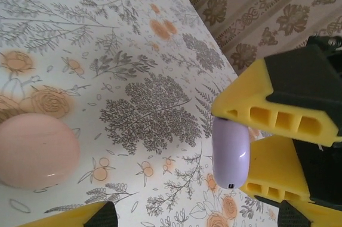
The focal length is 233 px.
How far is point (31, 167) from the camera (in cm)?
13.2
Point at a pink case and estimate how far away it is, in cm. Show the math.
Location: (36, 151)
Opposite edges: (40, 114), (40, 188)
Size in pixels = 188 - 114 = 74 px
Actual size ~ 4.7 cm
Depth = focal length * actual size / size in pixels = 233 * 4.7 / 74 = 14.8 cm
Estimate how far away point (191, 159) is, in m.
0.273
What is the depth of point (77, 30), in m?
0.239
